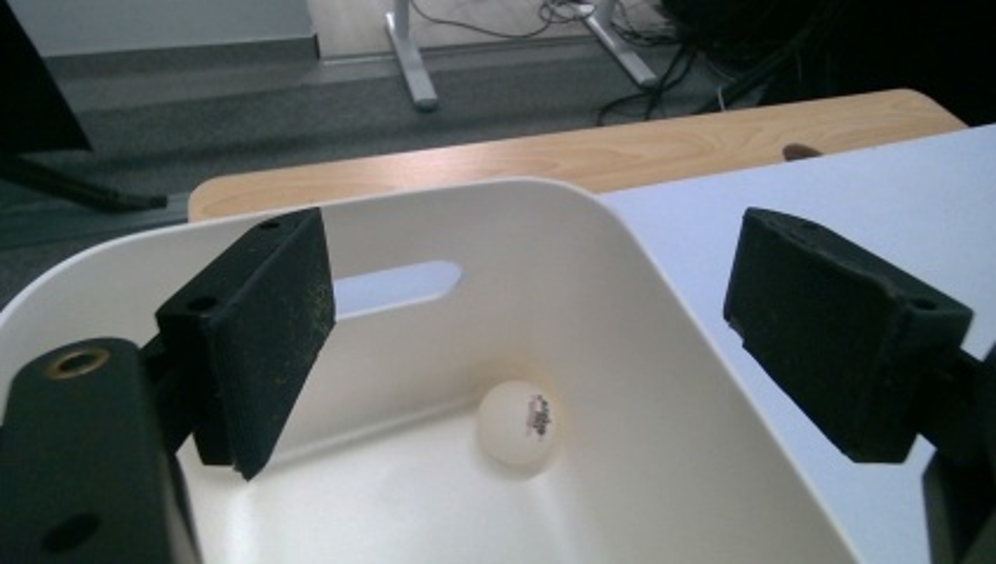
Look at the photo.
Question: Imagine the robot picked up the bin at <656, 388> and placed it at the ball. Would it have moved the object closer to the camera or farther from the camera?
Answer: Farther

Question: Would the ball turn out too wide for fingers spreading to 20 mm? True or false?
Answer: True

